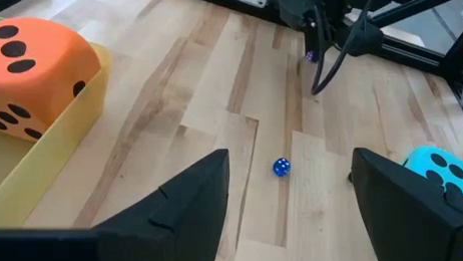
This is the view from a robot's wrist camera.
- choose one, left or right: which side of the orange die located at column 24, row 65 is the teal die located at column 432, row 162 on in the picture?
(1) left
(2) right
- 2
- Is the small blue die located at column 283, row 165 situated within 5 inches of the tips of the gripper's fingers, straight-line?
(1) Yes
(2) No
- 2
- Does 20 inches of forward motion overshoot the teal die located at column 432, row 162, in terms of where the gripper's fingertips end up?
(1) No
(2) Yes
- 2
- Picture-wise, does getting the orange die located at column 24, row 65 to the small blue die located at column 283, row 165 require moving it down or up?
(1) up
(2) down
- 2
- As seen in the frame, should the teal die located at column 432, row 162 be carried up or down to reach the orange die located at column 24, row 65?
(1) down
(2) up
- 2
